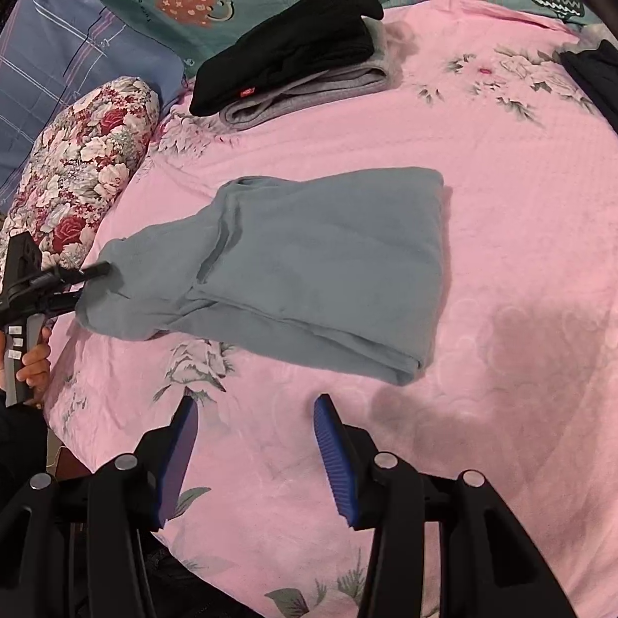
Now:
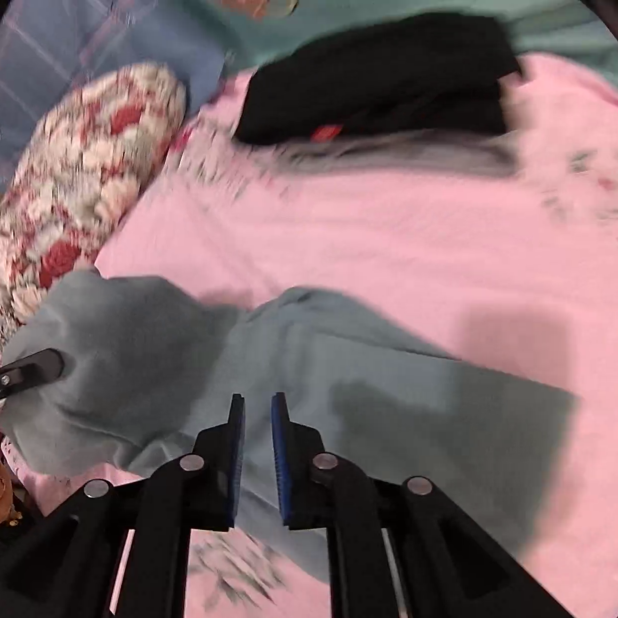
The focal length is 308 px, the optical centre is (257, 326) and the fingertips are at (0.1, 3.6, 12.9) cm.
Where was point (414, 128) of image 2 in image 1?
[308, 73]
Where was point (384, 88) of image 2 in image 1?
[277, 52]
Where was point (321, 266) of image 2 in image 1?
[254, 172]
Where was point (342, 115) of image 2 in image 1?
[253, 76]
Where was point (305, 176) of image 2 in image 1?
[244, 128]
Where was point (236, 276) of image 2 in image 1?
[201, 196]
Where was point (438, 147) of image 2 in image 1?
[332, 82]
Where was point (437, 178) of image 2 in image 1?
[336, 103]
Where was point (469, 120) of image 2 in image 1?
[345, 56]
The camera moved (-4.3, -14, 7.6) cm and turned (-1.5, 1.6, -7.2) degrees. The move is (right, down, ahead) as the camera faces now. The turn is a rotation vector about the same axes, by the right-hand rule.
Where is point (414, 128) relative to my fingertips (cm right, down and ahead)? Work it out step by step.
Match in image 1: (308, 73)
Lens distortion: too large to triangulate
Depth: about 17.6 cm
Right of the camera: about 11.9 cm
Down from the camera: about -15.1 cm
Offset = (right, down, depth) - fingertips = (11.9, -15.1, 17.6) - (0.1, 3.6, 12.9) = (11.8, -18.7, 4.7) cm
Is that point where the fingertips would close? no
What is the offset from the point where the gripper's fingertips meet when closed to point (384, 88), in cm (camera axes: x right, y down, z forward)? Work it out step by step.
Match in image 1: (277, 52)
Lens distortion: too large to triangulate
Depth: about 16.8 cm
Right of the camera: about 9.7 cm
Down from the camera: about -18.2 cm
Offset = (right, down, depth) - fingertips = (9.7, -18.2, 16.8) - (0.1, 3.6, 12.9) = (9.6, -21.8, 3.9) cm
Is that point where the fingertips would close? no
